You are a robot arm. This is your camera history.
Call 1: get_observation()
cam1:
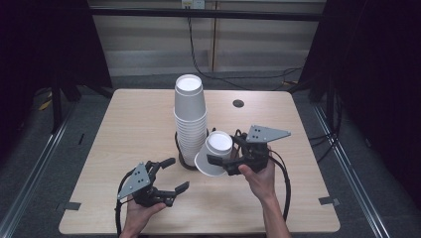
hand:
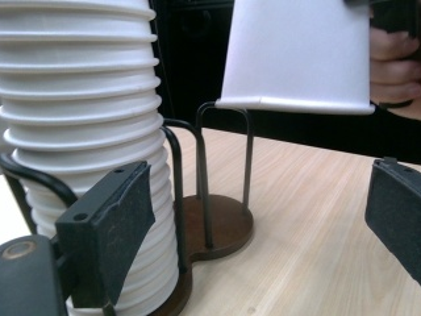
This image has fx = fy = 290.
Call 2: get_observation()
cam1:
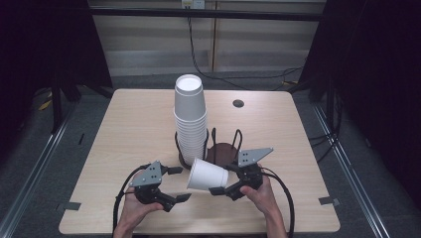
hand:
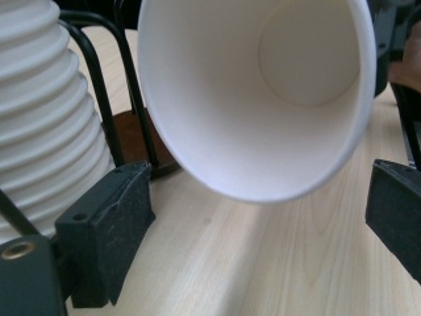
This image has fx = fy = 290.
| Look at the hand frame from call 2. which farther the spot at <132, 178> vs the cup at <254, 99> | The cup at <254, 99>. |
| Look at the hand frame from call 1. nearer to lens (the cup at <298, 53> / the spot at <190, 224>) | The cup at <298, 53>. |
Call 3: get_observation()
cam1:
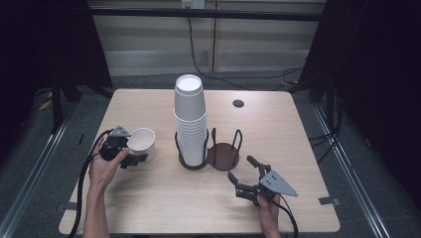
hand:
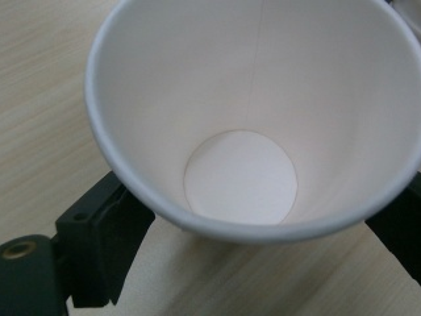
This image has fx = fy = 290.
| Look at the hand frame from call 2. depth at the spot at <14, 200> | 0.14m. |
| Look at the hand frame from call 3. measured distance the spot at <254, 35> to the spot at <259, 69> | 0.02m. |
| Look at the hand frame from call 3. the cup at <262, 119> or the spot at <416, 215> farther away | The cup at <262, 119>. |
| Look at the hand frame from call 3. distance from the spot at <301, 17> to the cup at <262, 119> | 0.06m. |
